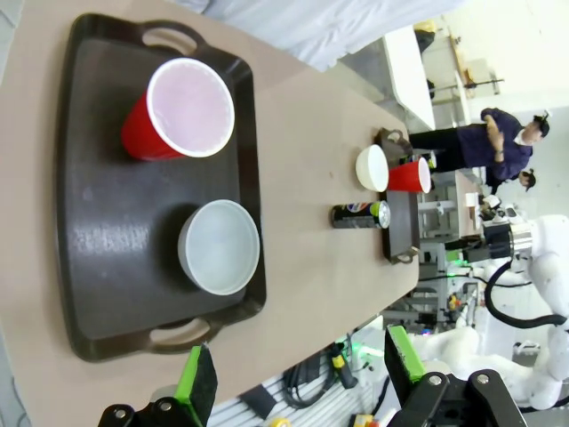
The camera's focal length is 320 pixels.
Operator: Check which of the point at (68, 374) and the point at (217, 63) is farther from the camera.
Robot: The point at (217, 63)
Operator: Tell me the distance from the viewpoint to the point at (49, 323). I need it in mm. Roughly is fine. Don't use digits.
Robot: Two hundred sixty-six millimetres
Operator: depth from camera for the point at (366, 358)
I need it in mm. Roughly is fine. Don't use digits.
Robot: One thousand thirty-four millimetres
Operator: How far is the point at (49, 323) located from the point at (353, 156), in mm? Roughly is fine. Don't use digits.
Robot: Seven hundred forty millimetres
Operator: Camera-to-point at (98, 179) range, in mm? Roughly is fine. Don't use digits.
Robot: Three hundred twenty-one millimetres
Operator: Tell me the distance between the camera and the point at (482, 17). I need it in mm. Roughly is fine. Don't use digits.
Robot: Three thousand four hundred ninety-eight millimetres
